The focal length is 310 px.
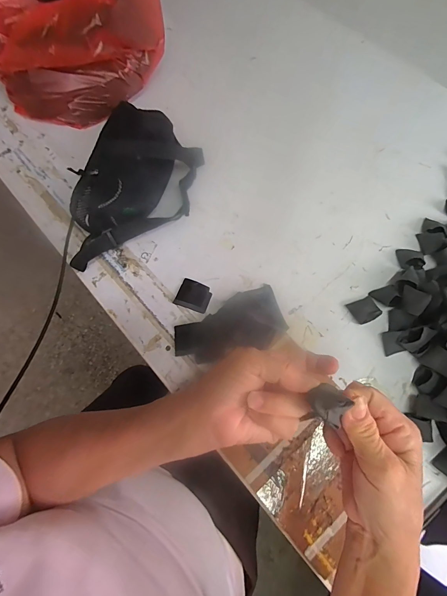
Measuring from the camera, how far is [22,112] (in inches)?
25.64

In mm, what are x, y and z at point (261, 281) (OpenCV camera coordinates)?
(64, -27, 510)

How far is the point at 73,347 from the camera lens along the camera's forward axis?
128.5cm

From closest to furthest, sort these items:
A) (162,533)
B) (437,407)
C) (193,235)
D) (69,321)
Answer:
(162,533)
(437,407)
(193,235)
(69,321)

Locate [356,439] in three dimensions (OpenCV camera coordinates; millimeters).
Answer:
(95, 101, 217)

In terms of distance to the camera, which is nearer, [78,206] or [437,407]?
[437,407]

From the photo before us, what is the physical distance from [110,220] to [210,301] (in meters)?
0.210

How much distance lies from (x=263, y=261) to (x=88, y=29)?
463 mm

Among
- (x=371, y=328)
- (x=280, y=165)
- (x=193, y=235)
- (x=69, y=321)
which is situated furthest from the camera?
(x=69, y=321)

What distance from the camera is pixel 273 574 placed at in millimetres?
1025

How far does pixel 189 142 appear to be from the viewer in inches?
23.86

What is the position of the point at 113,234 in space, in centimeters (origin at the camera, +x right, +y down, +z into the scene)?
(-18.2, -10.5, 51.2)

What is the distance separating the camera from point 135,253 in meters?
0.530

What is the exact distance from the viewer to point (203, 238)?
542mm

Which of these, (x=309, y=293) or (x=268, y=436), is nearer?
(x=268, y=436)

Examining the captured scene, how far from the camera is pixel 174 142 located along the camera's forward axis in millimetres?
571

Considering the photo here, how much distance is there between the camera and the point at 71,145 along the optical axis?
2.034 ft

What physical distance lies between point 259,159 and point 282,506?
0.591m

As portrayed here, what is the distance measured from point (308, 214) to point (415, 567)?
19.40 inches

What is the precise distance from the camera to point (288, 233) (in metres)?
0.548

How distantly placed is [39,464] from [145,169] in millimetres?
438

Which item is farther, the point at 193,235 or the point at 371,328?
the point at 193,235

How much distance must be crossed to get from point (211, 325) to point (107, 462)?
0.813 ft
